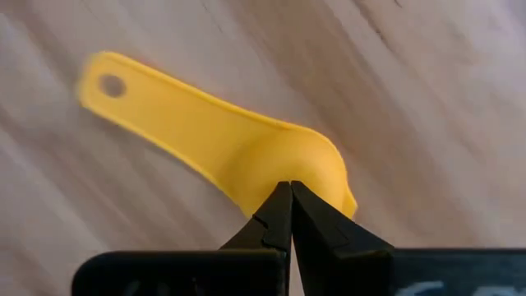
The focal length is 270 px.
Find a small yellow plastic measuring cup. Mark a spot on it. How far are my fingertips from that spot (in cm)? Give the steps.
Where the fingertips would meet: pixel (293, 194), depth ≈ 10.9 cm
Small yellow plastic measuring cup: pixel (251, 151), depth ≈ 11.1 cm
Forward = object depth − fingertip depth = 11.1 − 10.9 = 0.2 cm
Right of the fingertips ≈ -1.7 cm
Down from the fingertips ≈ -1.7 cm
Total distance = √(forward² + right² + down²) = √(0.2² + (-1.7)² + (-1.7)²) = 2.4 cm
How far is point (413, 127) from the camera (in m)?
0.106
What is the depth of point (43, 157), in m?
0.116
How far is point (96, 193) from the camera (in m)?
0.119
